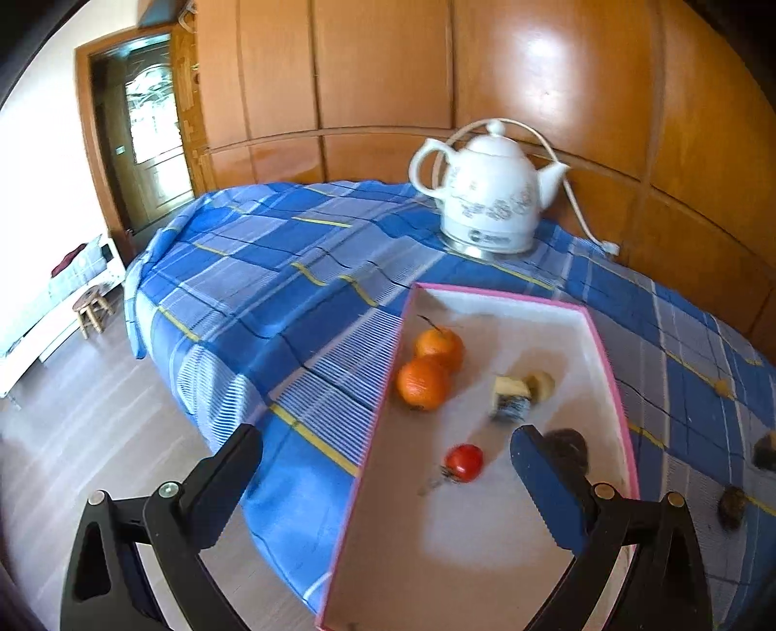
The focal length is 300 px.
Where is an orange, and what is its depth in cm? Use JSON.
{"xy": [421, 380], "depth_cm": 20.2}
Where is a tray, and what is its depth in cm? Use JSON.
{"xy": [459, 557], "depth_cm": 14.1}
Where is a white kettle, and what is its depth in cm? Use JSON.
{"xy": [494, 195], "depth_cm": 33.6}
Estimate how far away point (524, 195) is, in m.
0.331
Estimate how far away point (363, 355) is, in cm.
27.1
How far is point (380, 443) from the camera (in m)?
0.189
